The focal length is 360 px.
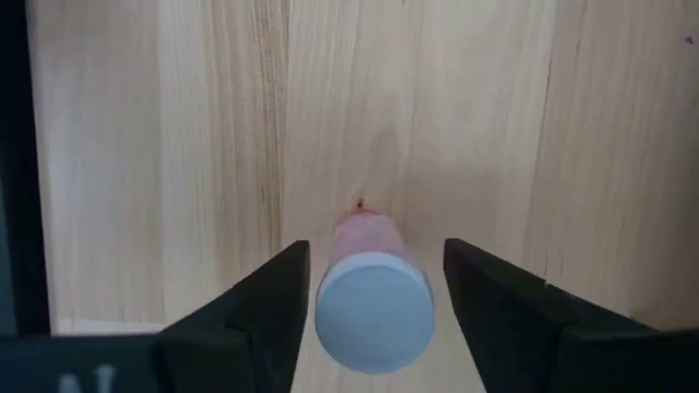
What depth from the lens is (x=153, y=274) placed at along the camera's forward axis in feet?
0.460

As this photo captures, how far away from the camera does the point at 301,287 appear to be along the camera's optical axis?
3.46 inches

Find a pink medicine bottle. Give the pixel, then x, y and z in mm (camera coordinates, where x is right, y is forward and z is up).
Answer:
(371,300), at (5, 77, -22)

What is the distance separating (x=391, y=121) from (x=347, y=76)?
0.022 metres

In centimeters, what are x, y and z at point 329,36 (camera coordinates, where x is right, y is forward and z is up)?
(-0.6, 12.5, 5.7)

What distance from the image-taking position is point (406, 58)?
125 mm

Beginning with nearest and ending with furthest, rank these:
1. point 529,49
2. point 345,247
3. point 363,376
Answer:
point 345,247
point 529,49
point 363,376

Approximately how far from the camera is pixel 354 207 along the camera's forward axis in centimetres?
13.4

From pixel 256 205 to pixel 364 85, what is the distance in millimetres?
60

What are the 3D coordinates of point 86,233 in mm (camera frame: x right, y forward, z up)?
(-102, 138, -14)

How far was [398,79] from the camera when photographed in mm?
127

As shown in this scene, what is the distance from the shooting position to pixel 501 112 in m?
0.128

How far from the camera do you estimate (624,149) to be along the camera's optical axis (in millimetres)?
128

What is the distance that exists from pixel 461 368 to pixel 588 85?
117 millimetres

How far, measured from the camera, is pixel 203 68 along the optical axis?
12.8cm

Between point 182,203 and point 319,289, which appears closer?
point 319,289

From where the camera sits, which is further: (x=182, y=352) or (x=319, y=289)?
(x=319, y=289)
